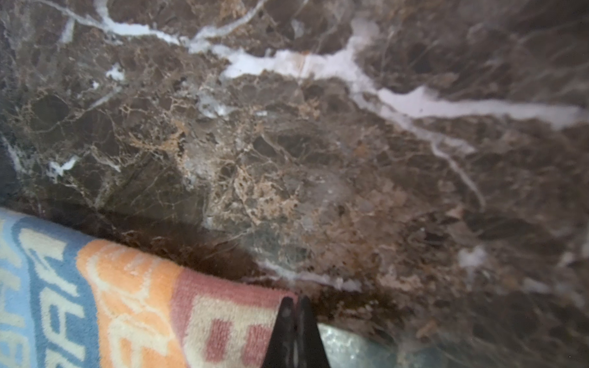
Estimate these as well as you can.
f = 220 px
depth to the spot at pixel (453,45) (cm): 7.2
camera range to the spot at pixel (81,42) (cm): 12.0
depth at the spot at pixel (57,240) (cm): 11.9
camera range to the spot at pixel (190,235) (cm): 11.2
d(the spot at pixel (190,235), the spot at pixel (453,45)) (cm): 13.2
